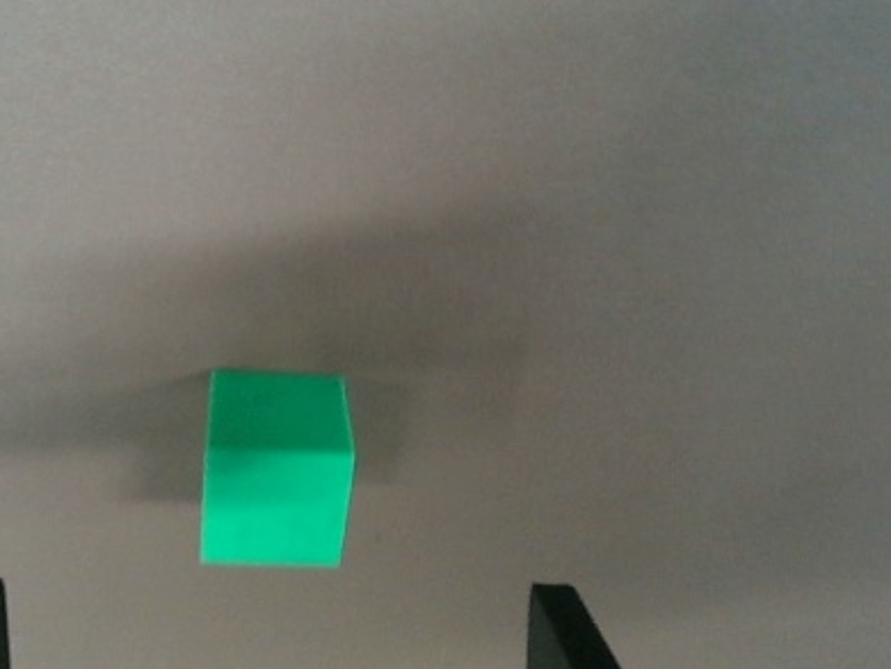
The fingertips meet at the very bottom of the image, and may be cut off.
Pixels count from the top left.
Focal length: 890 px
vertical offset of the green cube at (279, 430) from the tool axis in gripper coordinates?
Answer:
up: 1.3 inches
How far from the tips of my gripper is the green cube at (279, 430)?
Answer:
1.6 inches
